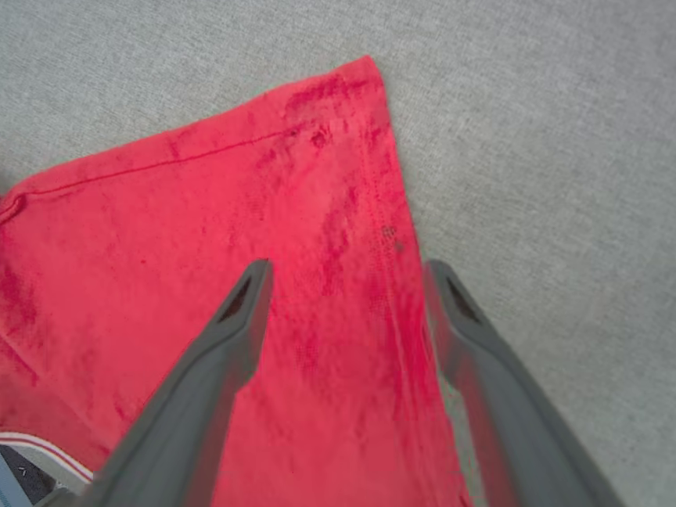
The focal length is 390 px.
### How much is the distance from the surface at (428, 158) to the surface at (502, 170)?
The distance of the surface at (428, 158) from the surface at (502, 170) is about 3.6 cm.

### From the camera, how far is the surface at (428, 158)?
From where the picture was taken, the surface at (428, 158) is about 18.7 cm away.

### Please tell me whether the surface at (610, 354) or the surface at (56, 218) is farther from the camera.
As for the surface at (610, 354) and the surface at (56, 218), the farther away is the surface at (56, 218).

